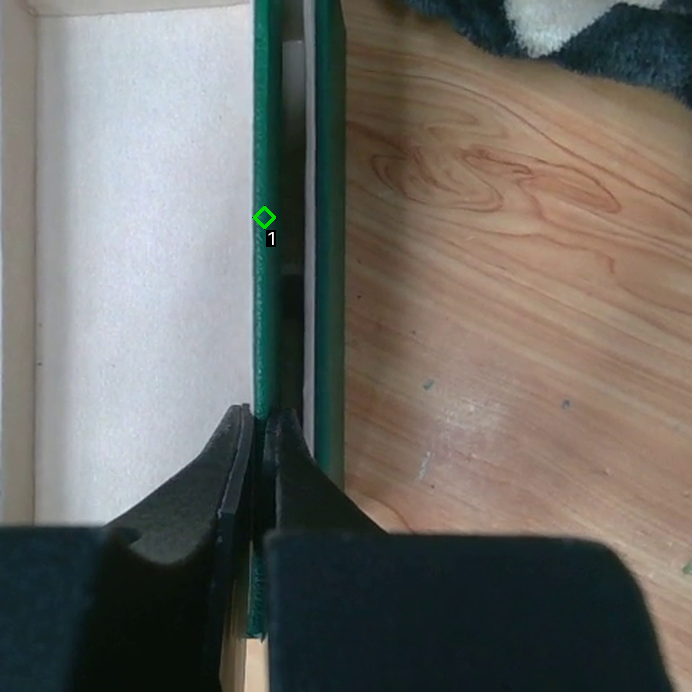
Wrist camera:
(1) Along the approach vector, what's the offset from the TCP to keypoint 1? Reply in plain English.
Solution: Looks like 2.7 cm.
